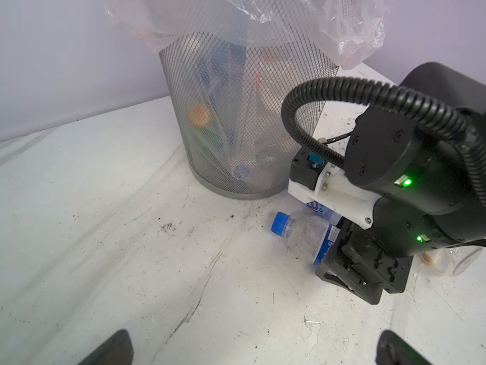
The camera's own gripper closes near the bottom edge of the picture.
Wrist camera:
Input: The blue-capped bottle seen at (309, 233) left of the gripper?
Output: no
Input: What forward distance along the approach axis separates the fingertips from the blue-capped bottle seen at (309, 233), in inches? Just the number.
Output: 9
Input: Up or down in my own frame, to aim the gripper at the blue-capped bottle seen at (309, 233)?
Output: down
